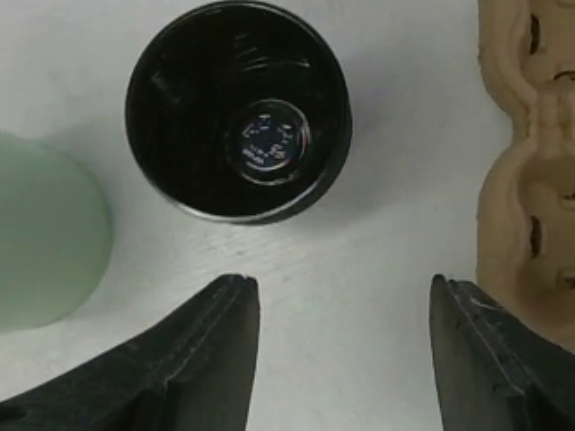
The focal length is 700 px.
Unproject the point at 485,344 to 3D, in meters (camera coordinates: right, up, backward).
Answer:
(0.028, -0.018, -0.099)

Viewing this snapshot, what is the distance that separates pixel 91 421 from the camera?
0.07 m

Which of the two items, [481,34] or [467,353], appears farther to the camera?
[481,34]

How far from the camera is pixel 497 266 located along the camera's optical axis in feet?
1.06

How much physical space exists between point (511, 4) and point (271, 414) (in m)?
0.25

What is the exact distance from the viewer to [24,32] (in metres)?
0.42

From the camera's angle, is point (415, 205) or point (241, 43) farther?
point (415, 205)

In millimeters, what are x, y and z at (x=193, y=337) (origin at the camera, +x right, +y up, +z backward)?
(-14, -18, -105)

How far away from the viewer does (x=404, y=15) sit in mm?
400

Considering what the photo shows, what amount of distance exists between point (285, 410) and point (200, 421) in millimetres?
305

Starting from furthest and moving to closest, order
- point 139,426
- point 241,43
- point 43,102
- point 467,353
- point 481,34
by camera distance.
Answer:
point 43,102
point 481,34
point 241,43
point 467,353
point 139,426

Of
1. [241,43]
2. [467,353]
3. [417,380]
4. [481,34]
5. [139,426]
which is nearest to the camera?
[139,426]

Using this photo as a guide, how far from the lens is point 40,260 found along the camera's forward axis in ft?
1.09

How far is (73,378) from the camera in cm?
9.1

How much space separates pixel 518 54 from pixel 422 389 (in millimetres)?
188

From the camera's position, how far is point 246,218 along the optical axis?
29.1 centimetres

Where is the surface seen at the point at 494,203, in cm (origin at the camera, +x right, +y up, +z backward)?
(9.8, 0.5, -32.5)

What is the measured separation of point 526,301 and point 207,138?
0.17 metres

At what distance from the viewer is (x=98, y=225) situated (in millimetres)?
395

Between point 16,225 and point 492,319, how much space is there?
24.6 cm

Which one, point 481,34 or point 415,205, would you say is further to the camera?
point 415,205

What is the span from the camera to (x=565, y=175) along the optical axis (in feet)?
1.11
